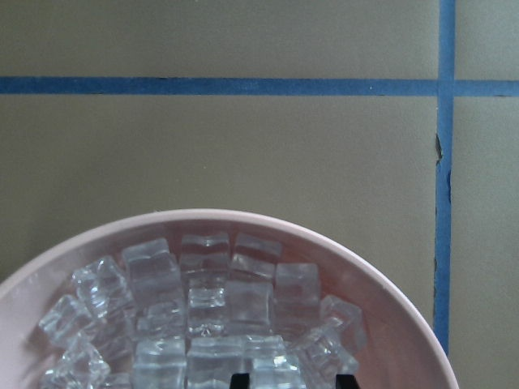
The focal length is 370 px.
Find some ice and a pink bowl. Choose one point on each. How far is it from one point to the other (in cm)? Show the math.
Ice: pixel (247, 299), depth ≈ 17.8 cm
Pink bowl: pixel (402, 356), depth ≈ 16.5 cm
Offset in the image plane ≈ 7.2 cm
Depth offset = 17.8 − 16.5 = 1.3 cm
Distance = √(offset in the image plane² + depth offset²) = √(7.2² + 1.3²) = 7.3 cm
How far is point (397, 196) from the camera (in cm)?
23.4
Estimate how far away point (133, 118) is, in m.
0.221
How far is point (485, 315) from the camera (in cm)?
24.2
